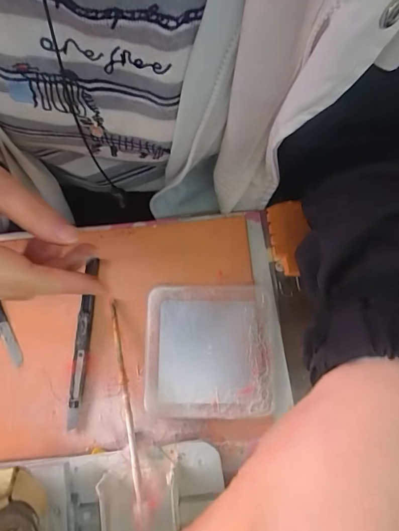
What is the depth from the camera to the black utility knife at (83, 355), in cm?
32.2
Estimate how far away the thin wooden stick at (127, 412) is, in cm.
29.9
